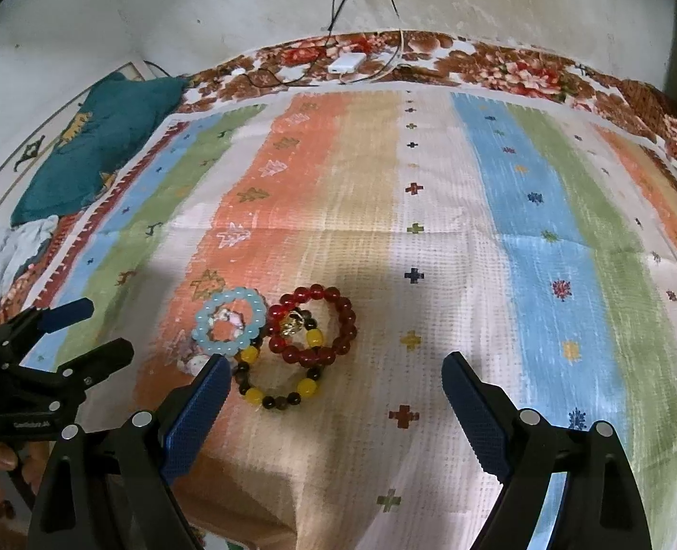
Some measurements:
Operator: What's the distance to the striped cloth located at [438, 237] from the camera position? In mm, please.
Robot: approximately 259 millimetres
Operator: How far away from the viewer does the surface at [209, 73] sit? In mm, please.
Robot: approximately 749 millimetres
Operator: Let me check the distance from the surface at [361, 346] to the striped cloth located at [438, 237]. In mm, please.
Robot: approximately 125 millimetres
Operator: How much farther into the scene does the surface at [325, 59] lie than the surface at [382, 483]? In mm, please.
Robot: approximately 514 millimetres
